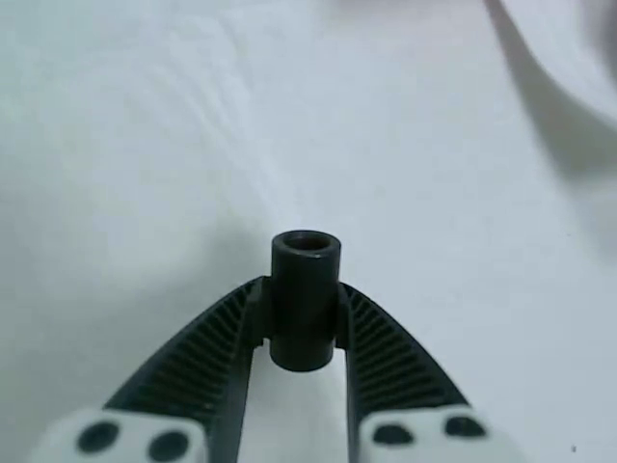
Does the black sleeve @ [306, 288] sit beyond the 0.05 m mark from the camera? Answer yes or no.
Yes

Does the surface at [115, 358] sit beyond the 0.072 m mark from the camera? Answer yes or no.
Yes

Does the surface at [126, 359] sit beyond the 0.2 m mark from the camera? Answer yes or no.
No

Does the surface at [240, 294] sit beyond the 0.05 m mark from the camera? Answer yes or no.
Yes

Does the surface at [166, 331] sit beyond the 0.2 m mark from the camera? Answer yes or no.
No

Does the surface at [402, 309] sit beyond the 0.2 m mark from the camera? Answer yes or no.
No

